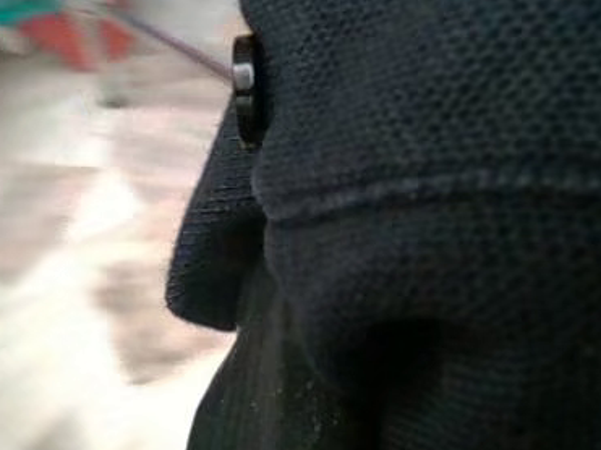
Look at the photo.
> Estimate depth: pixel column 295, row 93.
2.4 inches
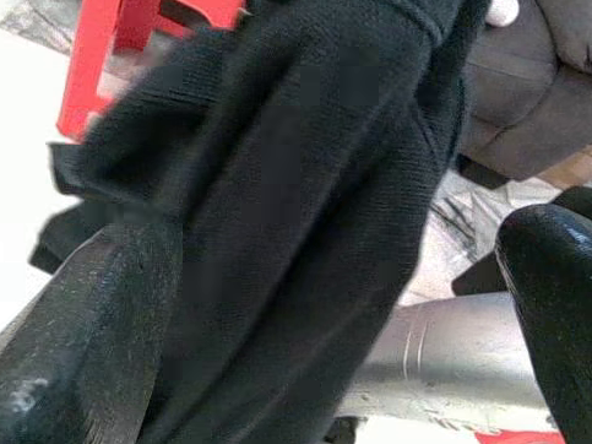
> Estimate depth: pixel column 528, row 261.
3.6 inches
